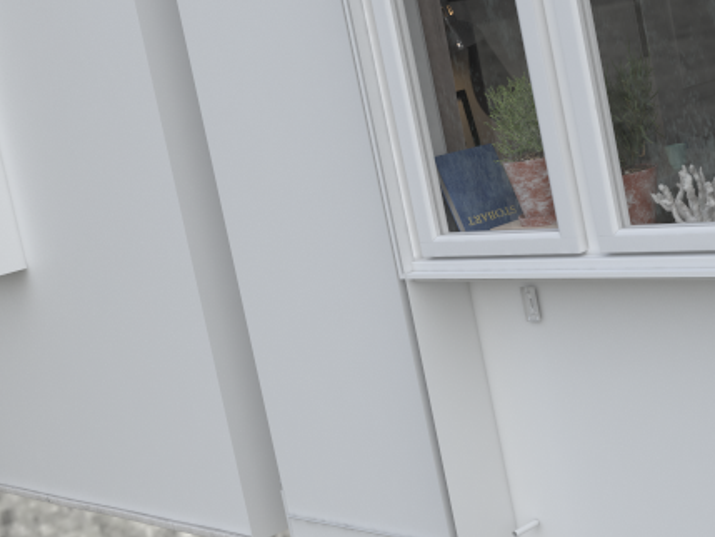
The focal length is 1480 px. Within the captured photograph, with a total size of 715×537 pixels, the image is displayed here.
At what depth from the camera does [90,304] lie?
4.69 m

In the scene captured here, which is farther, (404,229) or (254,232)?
(254,232)

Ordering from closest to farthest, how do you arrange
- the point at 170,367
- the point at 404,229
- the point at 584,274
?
the point at 584,274, the point at 404,229, the point at 170,367

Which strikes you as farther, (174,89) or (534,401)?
(174,89)

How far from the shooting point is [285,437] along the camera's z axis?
403 cm

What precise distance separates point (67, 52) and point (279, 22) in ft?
3.44

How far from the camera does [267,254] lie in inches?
153

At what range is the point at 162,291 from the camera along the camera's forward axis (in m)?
4.34

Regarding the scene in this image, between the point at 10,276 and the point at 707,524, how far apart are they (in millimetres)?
2864

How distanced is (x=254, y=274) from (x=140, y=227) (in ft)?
1.77

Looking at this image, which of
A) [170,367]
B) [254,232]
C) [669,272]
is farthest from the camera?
[170,367]

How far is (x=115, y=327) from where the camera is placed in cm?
460

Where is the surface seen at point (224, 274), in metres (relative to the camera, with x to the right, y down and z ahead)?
(-0.37, 0.01, 4.24)

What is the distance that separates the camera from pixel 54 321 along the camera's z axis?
491cm

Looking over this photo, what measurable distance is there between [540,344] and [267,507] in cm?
142

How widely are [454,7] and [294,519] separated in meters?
1.71

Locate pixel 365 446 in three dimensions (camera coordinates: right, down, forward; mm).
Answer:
(24, 443, 3759)

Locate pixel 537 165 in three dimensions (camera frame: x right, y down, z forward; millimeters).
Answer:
(351, -200, 2872)

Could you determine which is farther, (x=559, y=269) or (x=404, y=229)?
(x=404, y=229)

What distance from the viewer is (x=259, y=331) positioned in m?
4.00

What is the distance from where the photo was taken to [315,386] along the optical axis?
386 cm

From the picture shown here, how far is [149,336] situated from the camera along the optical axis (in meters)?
4.46

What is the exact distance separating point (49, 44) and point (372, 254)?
1475 mm
